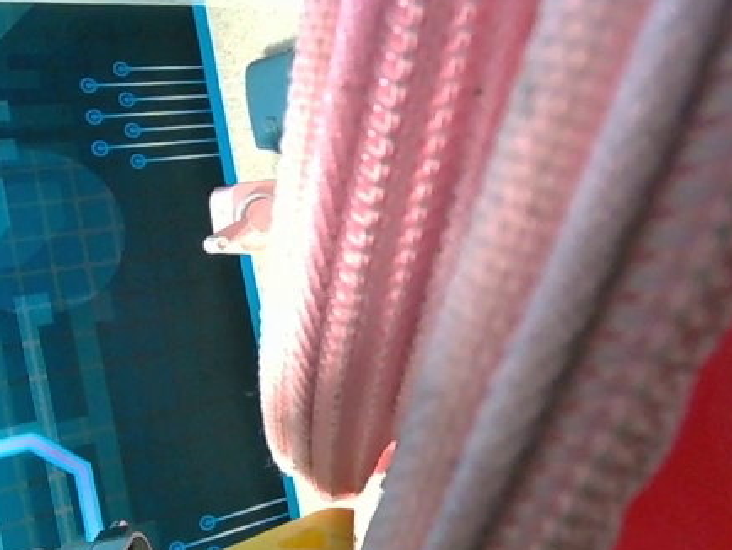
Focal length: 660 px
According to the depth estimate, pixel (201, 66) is 32.7 inches from the camera.
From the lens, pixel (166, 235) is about 31.1 inches away.
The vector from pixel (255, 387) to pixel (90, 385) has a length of 7.4 inches.
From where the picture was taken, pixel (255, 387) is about 31.9 inches away.
